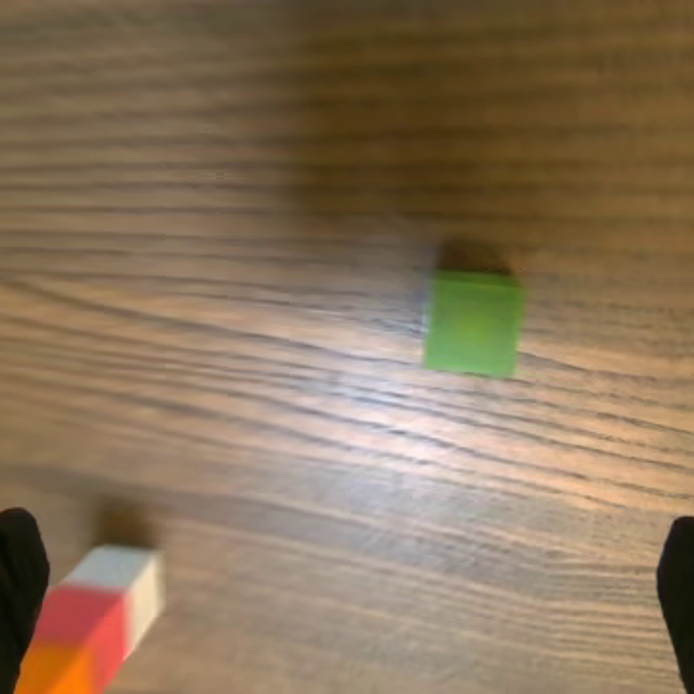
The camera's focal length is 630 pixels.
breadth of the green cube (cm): 2.8
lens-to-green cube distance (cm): 19.8
